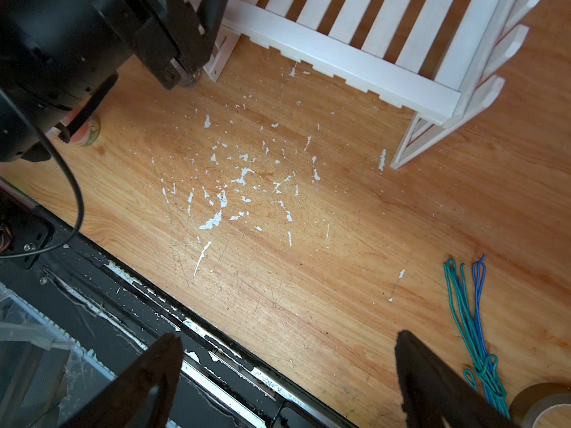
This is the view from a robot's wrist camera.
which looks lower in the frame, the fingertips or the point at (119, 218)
The fingertips are lower in the frame.
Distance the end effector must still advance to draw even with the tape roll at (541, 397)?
Roughly 3.5 inches ahead of the tips.
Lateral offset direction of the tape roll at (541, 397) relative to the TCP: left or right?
That's right.
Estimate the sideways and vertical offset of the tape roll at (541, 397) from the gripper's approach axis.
Go 11.0 inches to the right and 8.0 inches down.
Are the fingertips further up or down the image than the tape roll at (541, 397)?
In the image, the fingertips appear further up.
